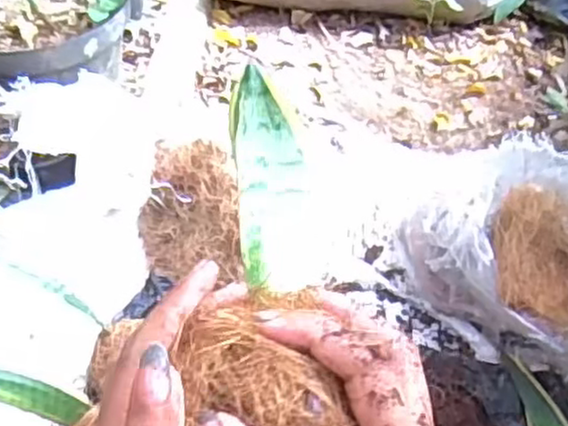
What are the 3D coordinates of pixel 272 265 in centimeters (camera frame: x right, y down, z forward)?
(-1.6, 7.3, 97.7)

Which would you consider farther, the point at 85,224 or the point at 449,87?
the point at 449,87

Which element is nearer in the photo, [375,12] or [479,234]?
[479,234]

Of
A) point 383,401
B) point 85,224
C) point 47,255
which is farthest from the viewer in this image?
point 85,224

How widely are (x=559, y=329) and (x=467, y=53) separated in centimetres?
65.2

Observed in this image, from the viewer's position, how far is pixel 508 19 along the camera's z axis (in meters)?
1.382

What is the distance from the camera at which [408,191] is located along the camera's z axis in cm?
106.6

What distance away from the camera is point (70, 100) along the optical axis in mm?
914

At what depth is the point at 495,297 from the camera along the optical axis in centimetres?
83.6

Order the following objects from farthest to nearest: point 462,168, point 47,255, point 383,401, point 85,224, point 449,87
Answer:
1. point 449,87
2. point 462,168
3. point 85,224
4. point 47,255
5. point 383,401

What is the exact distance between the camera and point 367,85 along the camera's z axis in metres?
1.244

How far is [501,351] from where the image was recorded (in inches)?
35.35

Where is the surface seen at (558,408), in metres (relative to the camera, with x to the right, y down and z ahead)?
(0.332, 0.236, 0.847)

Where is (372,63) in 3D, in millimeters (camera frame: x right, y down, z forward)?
(163, -274, 1292)

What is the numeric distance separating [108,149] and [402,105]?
1.742 ft

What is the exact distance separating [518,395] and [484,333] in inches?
3.40

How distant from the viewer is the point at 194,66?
122.8 cm

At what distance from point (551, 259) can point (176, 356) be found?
0.711 m

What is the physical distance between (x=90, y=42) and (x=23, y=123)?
0.164 m

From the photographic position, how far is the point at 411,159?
1116 millimetres

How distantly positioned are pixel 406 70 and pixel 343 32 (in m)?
0.157

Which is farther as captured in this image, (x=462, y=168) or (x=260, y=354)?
(x=462, y=168)

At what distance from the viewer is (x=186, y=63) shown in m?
1.228
